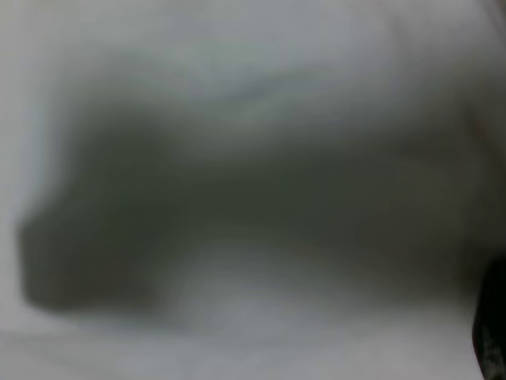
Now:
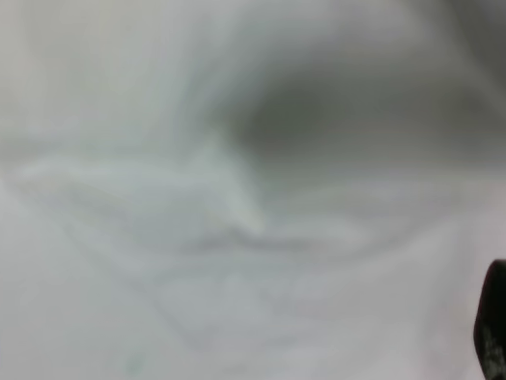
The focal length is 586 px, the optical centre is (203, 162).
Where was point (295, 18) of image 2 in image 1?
out of view
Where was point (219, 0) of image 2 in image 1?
out of view
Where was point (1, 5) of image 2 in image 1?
out of view
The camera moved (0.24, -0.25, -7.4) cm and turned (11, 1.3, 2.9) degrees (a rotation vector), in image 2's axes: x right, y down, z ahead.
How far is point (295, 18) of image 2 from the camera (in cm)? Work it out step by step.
Match in image 1: out of view, so can't triangulate
Depth by eye: about 24.8 cm
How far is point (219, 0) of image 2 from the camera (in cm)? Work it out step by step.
Match in image 1: out of view, so can't triangulate
Depth by eye: about 24.9 cm
